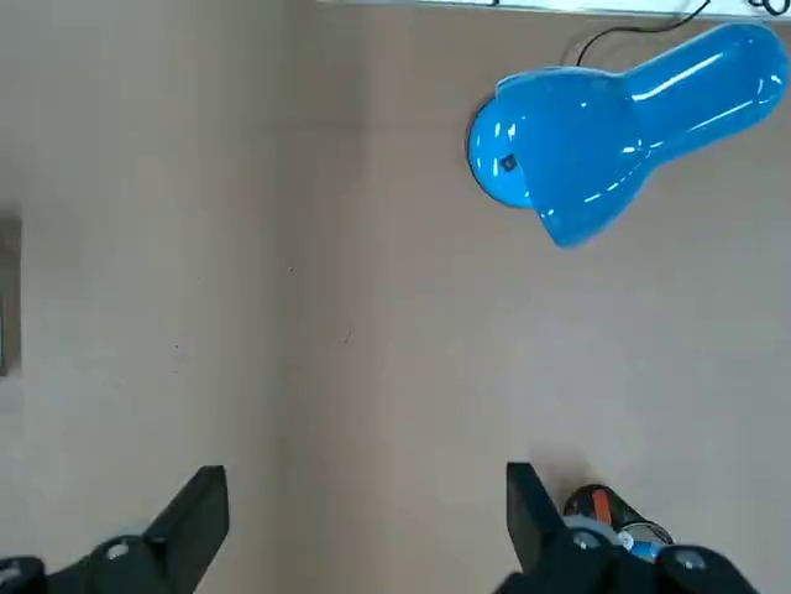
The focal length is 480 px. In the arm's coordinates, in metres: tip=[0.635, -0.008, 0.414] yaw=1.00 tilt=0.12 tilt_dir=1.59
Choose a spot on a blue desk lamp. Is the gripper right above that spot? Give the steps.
Blue desk lamp: at (566, 141)
Going straight down, the gripper lands at: (357, 329)
Gap right in the picture ~ 0.107 m
Gap up in the picture ~ 0.131 m
Picture right, in the arm's axes = (cos(yaw), sin(yaw)) = (cos(1.00), sin(1.00)) = (0.540, 0.841)
Picture up, in the arm's axes = (-sin(yaw), cos(yaw)) = (-0.841, 0.540)
Move = gap right * picture right + gap up * picture up = 0.107 * (0.540, 0.841) + 0.131 * (-0.841, 0.540) = (-0.052, 0.161) m
Target = tip + move = (0.635, -0.008) + (-0.052, 0.161) = (0.583, 0.153) m
Length of the move = sqrt((-0.052)**2 + 0.161**2) = 0.169 m
Lined up (within 0.02 m)? 0.169 >= 0.02, so no
